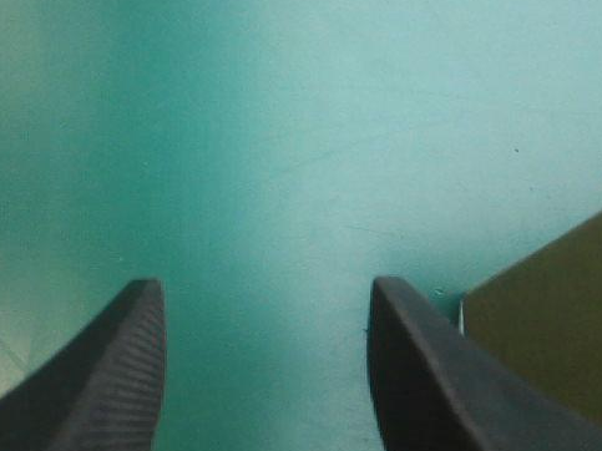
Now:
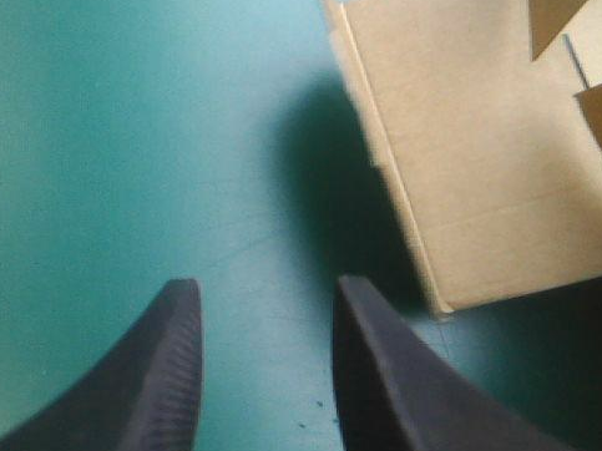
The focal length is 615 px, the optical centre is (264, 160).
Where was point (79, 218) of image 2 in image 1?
[153, 116]
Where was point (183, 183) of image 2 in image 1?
[259, 87]
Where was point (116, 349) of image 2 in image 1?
on the gripper
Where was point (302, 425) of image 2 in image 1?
hidden
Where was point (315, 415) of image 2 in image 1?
hidden
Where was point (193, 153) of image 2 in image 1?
[270, 57]
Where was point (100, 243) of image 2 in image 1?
[174, 142]
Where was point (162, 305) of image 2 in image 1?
on the gripper
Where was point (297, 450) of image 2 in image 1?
hidden
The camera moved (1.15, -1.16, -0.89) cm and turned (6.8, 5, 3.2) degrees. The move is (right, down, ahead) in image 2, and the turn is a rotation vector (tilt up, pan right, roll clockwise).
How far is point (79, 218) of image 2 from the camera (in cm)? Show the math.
Match in image 1: (153, 116)
Lens distortion: small
Corrected for the turn = (153, 116) rotated by (-6.8, -5, -3.2) degrees = (96, 197)
Parallax in y = 197 - 218 = -21 px
Pixels from centre = 197 - 160 = 37 px
Depth = (focal length · move down - pixels from centre · move ahead) / parallax = (615 · (-1.16) - 37 · (-0.89)) / (-21) = (-713.4 - (-32.93)) / (-21) = -680.47 / (-21) = 32.4 cm
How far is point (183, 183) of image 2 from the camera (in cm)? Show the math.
Match in image 1: (259, 87)
Lens distortion: small
Corrected for the turn = (259, 87) rotated by (-6.8, -5, -3.2) degrees = (203, 162)
Parallax in y = 162 - 183 = -21 px
Pixels from centre = 162 - 160 = 2 px
Depth = (focal length · move down - pixels from centre · move ahead) / parallax = (615 · (-1.16) - 2 · (-0.89)) / (-21) = (-713.4 - (-1.78)) / (-21) = -711.62 / (-21) = 33.9 cm
